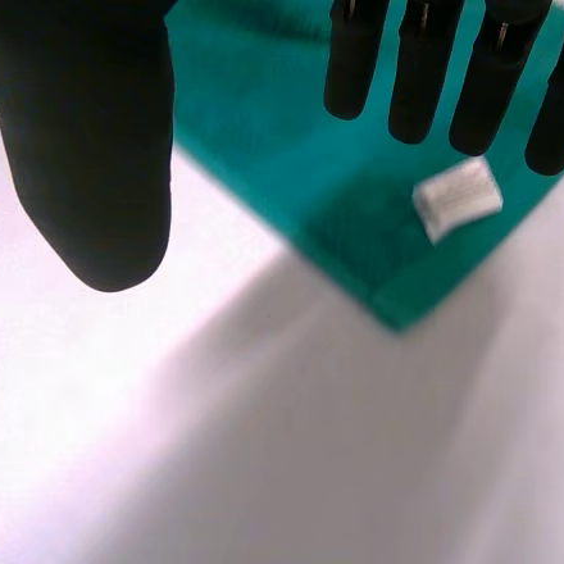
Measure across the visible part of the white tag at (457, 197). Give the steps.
Real size ≈ 3.9 cm
Endpoints: (420, 217), (495, 179)
Apparent size = √((495 - 420)² + (217 - 179)²) = 84 px
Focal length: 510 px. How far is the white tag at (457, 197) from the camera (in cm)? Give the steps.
Distance = focal length × real size / apparent size = 510 × 3.9 / 84 = 23.7 cm
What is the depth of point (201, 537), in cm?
15.2
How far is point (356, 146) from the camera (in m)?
0.26
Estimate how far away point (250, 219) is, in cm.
22.6
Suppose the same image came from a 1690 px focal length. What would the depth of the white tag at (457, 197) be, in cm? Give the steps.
Distance = focal length × real size / apparent size = 1690 × 3.9 / 84 = 78.5 cm
